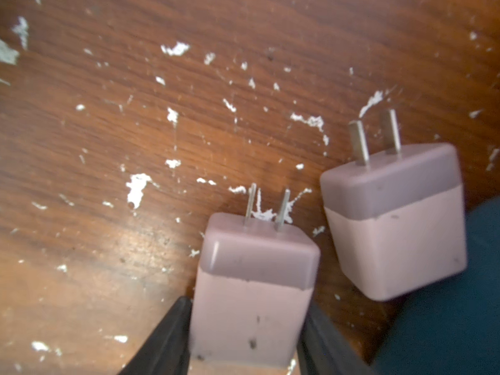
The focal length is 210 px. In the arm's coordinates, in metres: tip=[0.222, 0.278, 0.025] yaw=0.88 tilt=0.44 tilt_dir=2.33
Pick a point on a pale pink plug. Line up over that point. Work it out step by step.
Pale pink plug: pixel (254, 292)
Spot straight below the gripper: (237, 308)
Gap right in the picture ≈ 0.005 m
Gap up in the picture ≈ 0.016 m
Picture right, in the arm's axes = (cos(yaw), sin(yaw)) = (cos(0.88), sin(0.88)) = (0.637, 0.771)
Picture up, in the arm's axes = (-sin(yaw), cos(yaw)) = (-0.771, 0.637)
Move = gap right × picture right + gap up × picture up = 0.005 × (0.637, 0.771) + 0.016 × (-0.771, 0.637) = (-0.009, 0.014) m
Goal = tip + move = (0.222, 0.278) + (-0.009, 0.014) = (0.213, 0.292) m
Length of the move = √((-0.009)² + 0.014²) = 0.017 m
Already lined up (within 0.02 m)? 0.017 < 0.02, so yes
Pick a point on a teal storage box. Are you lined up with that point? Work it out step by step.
Teal storage box: pixel (462, 292)
Spot straight below the gripper: (237, 308)
Gap right in the picture ≈ 0.081 m
Gap up in the picture ≈ 0.016 m
Picture right, in the arm's axes = (cos(yaw), sin(yaw)) = (cos(0.88), sin(0.88)) = (0.637, 0.771)
Picture up, in the arm's axes = (-sin(yaw), cos(yaw)) = (-0.771, 0.637)
Move = gap right × picture right + gap up × picture up = 0.081 × (0.637, 0.771) + 0.016 × (-0.771, 0.637) = (0.039, 0.073) m
Goal = tip + move = (0.222, 0.278) + (0.039, 0.073) = (0.261, 0.351) m
Length of the move = √(0.039² + 0.073²) = 0.083 m
Lined up (within 0.02 m)? 0.083 ≥ 0.02, so no
